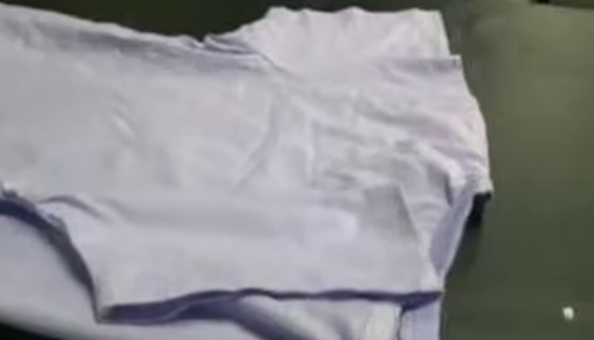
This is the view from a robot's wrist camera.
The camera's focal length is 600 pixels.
Which one is deeper in the image, the spot at pixel (x=249, y=93) or the spot at pixel (x=297, y=9)?
Answer: The spot at pixel (x=297, y=9).
need distance the spot at pixel (x=249, y=93) to the spot at pixel (x=230, y=297)
Give it in inches.
Answer: 7.4 inches.
Where along the depth axis is the spot at pixel (x=230, y=297), counting from the camera (inches)?
Answer: 10.4 inches.
Can you tell how far the spot at pixel (x=28, y=131) is from the camera (inches)?
Answer: 15.1 inches.
